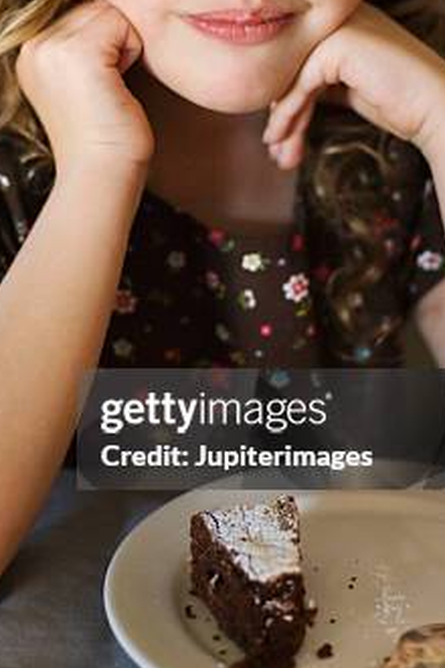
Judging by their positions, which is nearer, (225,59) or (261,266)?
(225,59)

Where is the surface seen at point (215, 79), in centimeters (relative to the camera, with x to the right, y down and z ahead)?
(0, -12, 68)

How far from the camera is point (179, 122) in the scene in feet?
2.55

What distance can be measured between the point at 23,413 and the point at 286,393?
0.19m

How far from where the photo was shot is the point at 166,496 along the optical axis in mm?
575

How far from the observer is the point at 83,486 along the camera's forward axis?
0.60 m

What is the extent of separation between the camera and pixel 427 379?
733 mm

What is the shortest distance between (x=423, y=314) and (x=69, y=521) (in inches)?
11.8

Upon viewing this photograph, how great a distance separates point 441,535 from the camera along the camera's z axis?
1.87ft

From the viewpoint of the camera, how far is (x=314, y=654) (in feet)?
1.60

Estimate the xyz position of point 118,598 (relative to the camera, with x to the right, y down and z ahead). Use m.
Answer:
(-0.04, 0.09, 0.51)

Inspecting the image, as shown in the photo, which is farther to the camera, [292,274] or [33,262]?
[292,274]

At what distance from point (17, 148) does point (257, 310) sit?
0.16 metres

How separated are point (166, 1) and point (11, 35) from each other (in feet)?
0.32

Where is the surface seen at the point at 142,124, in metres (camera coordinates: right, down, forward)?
(-0.04, -0.10, 0.65)

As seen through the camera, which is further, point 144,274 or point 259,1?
point 144,274

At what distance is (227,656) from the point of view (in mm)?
488

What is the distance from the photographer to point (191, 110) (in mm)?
779

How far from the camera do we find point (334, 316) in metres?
0.82

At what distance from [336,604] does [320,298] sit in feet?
1.05

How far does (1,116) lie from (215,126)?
121 millimetres
